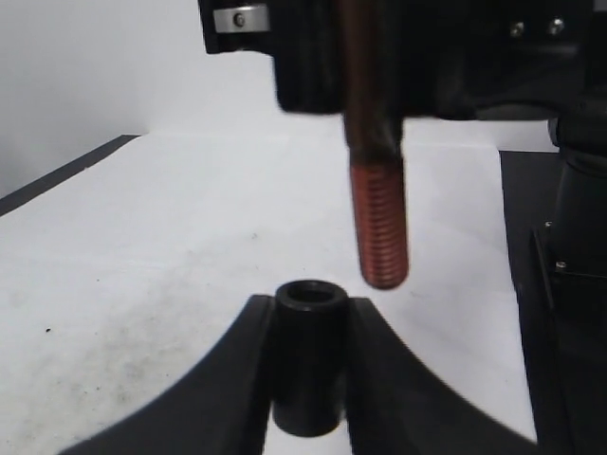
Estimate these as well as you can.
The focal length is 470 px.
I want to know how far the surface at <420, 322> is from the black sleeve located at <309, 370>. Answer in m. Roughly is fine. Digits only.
0.28
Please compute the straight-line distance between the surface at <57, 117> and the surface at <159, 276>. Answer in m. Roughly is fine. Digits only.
0.61
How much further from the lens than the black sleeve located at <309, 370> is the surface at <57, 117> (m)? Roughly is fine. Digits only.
0.80
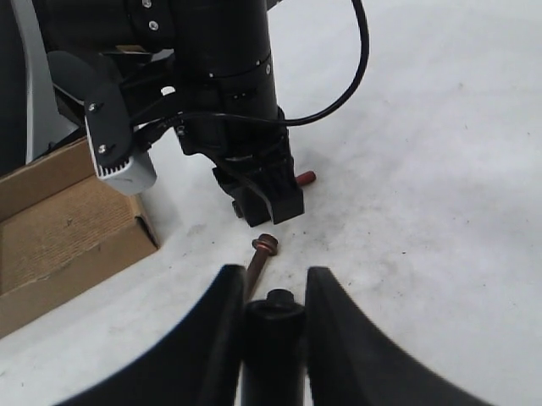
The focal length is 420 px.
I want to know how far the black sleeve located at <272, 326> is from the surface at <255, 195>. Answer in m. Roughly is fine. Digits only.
0.20
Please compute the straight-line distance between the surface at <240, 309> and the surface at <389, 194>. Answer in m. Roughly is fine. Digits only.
0.25
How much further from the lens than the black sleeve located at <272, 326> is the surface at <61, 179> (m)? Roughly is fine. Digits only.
0.33
